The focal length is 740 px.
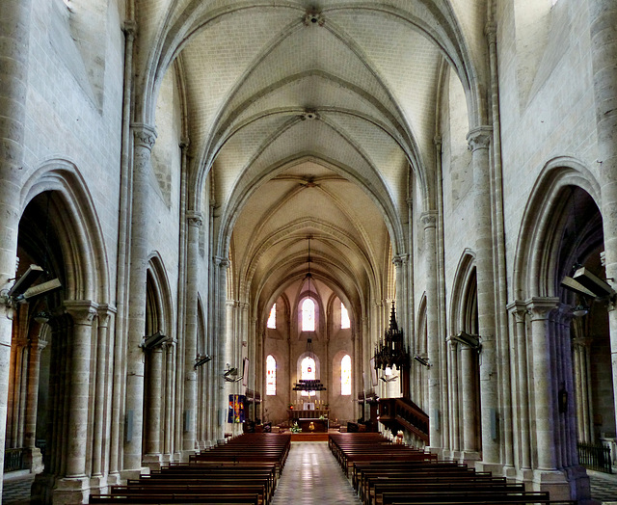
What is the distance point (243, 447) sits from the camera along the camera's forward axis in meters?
25.7

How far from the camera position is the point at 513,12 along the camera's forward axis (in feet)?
55.1

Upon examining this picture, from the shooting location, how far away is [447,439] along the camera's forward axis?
24875 mm

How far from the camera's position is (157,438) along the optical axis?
21.6m

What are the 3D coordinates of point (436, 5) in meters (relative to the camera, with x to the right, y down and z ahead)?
(3.43, -6.63, 19.72)

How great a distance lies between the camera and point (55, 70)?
44.2 ft

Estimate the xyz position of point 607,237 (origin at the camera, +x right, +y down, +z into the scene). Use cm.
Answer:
(435, -22, 1068)

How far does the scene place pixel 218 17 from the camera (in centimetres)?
2123

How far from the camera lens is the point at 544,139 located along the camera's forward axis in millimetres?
14969

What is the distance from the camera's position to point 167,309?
23375 millimetres

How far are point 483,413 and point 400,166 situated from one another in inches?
642

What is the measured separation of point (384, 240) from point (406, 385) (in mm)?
11173

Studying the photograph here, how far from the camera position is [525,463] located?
52.4ft

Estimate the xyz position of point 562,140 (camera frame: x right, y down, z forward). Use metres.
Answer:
(4.84, -2.14, 14.00)

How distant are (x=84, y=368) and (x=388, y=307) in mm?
27728

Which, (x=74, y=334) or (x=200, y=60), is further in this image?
(x=200, y=60)

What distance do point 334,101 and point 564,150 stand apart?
16.7 meters

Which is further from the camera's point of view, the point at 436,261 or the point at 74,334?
the point at 436,261

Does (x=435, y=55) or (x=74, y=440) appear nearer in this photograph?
(x=74, y=440)

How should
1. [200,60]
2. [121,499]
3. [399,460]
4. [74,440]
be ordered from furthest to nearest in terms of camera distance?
1. [200,60]
2. [399,460]
3. [74,440]
4. [121,499]

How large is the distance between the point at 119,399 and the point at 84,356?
1.54 meters

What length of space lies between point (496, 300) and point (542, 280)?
169cm

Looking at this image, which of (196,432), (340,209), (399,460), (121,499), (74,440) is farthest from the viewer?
(340,209)
